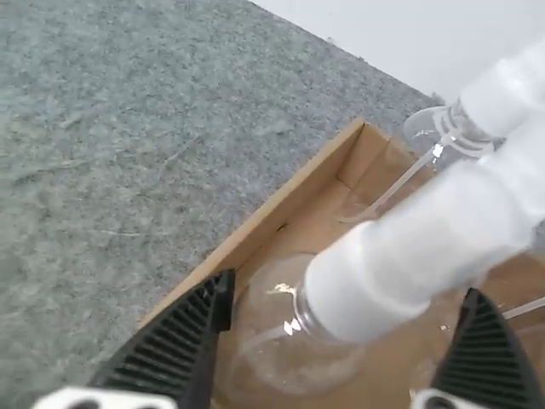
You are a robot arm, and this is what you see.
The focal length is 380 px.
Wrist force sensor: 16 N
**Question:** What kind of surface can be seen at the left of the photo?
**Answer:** It is a mottled grey surface that looks like felt or carpet.

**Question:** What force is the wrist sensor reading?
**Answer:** The wrist force sensor reads 16 N.

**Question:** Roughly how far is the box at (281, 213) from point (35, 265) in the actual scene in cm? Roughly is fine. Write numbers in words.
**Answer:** Fifteen centimetres

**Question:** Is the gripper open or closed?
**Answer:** The gripper is open, with its two black ridged fingers apart.

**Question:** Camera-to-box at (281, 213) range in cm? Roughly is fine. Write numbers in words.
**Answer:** Twenty-five centimetres

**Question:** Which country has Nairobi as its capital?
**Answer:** Kenya

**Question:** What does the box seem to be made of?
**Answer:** It seems to be made of brown cardboard.

